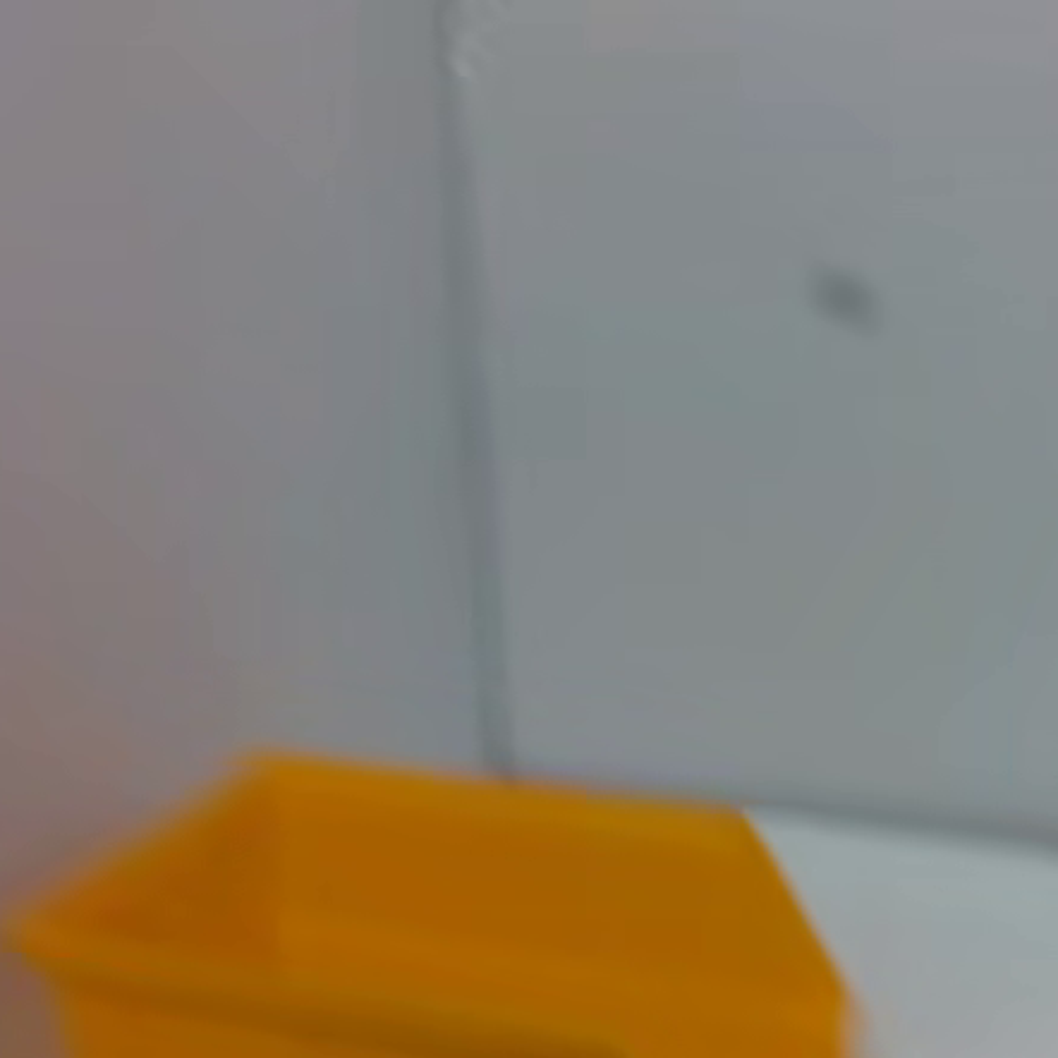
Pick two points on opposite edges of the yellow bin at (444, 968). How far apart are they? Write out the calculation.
Physical span ~ 24.0 cm
Opposite edges: (25, 953), (827, 953)
Span in pixels = 827 - 25 = 802 px
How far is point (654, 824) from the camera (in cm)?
47.1
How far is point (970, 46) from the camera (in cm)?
64.9
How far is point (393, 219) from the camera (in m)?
0.699
